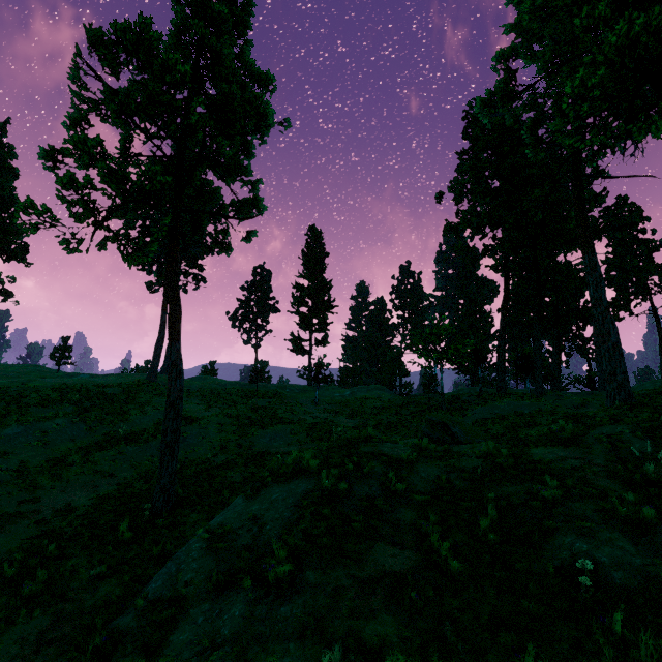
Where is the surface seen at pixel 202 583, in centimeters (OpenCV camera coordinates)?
(-245, 481, 629)

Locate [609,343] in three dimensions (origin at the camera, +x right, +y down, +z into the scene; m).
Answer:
(15.37, 0.71, 18.25)

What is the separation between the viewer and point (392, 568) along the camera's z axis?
5.75 m

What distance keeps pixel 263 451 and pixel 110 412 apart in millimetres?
13022

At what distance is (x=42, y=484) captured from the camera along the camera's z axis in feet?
47.4

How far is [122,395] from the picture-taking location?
27.5 metres

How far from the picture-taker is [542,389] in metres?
27.3

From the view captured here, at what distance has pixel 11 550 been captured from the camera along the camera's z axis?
9.55 metres

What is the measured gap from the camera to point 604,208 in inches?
1554

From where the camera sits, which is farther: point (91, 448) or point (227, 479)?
point (91, 448)

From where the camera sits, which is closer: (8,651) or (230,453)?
(8,651)

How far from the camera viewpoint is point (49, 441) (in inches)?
721

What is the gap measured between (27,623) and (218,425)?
585 inches

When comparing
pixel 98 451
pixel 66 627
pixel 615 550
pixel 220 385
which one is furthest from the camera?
pixel 220 385

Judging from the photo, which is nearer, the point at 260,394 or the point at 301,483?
the point at 301,483

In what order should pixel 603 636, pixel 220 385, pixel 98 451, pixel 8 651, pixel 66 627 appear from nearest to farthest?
pixel 603 636
pixel 8 651
pixel 66 627
pixel 98 451
pixel 220 385

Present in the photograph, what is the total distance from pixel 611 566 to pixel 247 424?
20.4 metres

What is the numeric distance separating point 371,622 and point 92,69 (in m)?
16.6

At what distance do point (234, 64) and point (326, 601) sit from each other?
731 inches

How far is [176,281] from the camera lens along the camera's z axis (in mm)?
12430

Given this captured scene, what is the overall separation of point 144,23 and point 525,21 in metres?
12.3

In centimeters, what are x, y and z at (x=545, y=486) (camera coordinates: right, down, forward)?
(461, 334, 711)

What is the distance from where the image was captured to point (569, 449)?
10.3m
